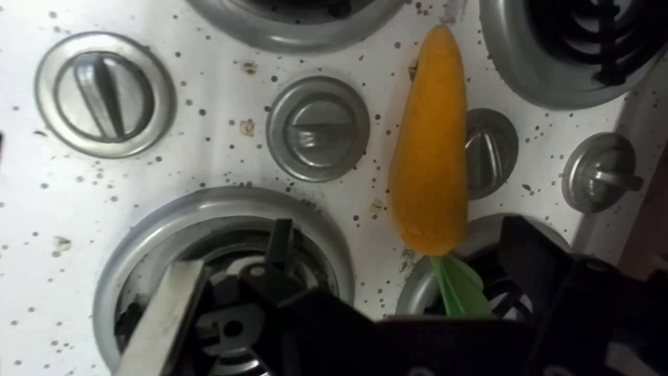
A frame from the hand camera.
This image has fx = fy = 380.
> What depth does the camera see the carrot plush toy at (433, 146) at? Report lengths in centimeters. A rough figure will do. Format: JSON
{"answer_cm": 20}
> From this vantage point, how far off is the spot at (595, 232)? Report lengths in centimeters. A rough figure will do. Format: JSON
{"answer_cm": 28}
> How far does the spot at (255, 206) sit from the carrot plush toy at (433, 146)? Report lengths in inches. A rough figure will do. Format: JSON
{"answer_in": 4}
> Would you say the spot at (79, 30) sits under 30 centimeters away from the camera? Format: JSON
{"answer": true}
